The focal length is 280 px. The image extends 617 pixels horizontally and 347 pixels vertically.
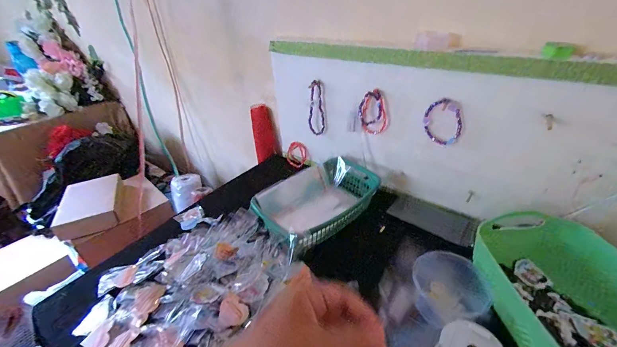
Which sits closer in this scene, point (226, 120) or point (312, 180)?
point (312, 180)

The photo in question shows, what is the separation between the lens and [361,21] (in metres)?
1.012

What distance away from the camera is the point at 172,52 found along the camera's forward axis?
0.911 meters

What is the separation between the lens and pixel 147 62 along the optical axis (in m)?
0.874

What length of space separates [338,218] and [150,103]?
79.8 cm

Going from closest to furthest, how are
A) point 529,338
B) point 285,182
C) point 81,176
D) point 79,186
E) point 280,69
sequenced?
point 529,338 < point 285,182 < point 280,69 < point 79,186 < point 81,176

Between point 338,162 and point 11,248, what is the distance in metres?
1.320

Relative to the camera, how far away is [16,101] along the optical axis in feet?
3.956

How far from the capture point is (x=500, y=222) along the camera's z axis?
427 mm

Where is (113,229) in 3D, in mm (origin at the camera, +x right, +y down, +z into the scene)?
(-563, 160, 795)

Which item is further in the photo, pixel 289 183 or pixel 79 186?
pixel 79 186

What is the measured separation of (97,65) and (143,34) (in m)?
0.607

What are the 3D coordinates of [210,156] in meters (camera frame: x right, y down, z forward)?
(-0.427, -0.074, 1.203)

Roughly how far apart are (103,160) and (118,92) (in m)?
0.426

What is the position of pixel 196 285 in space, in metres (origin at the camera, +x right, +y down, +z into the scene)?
(-0.168, 0.169, 0.414)

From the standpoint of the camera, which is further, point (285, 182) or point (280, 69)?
point (280, 69)

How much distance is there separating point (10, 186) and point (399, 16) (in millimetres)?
1894

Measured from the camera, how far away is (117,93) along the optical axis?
1.368 m

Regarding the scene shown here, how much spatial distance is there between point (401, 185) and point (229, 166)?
90.0 centimetres

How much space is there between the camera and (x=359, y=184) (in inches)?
23.80

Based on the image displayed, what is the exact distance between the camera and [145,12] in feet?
2.785

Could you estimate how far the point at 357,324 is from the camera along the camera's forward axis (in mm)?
241

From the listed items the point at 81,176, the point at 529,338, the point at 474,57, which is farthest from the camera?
the point at 81,176
